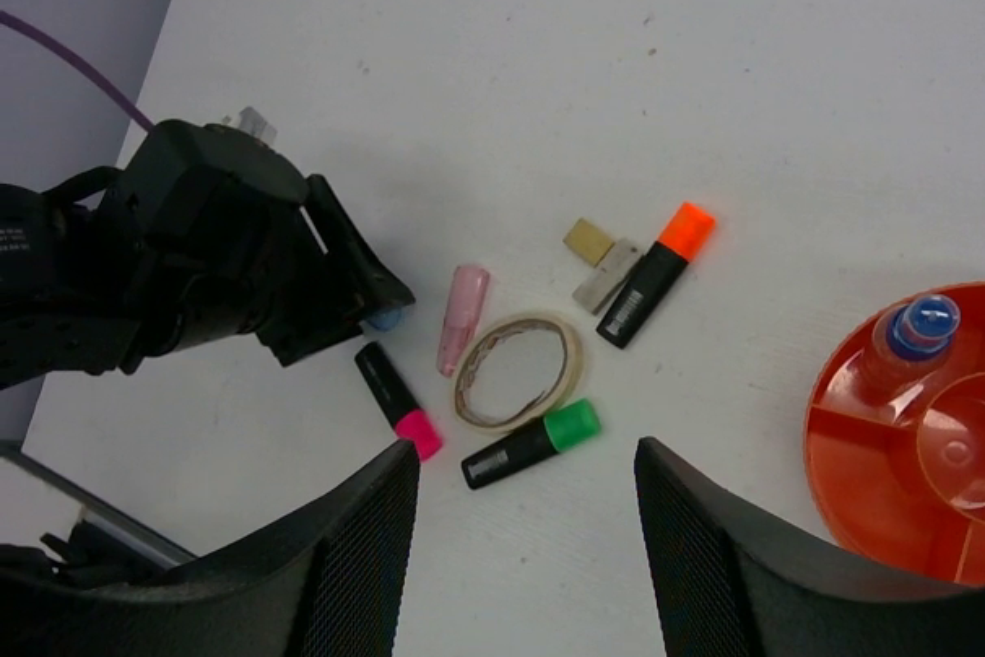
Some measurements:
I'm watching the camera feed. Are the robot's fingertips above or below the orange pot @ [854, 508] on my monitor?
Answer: In the image, the robot's fingertips are above the orange pot @ [854, 508].
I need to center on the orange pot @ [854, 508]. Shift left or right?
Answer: Right for the orange pot @ [854, 508].
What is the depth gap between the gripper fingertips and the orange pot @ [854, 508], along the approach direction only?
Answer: Roughly 64 millimetres.
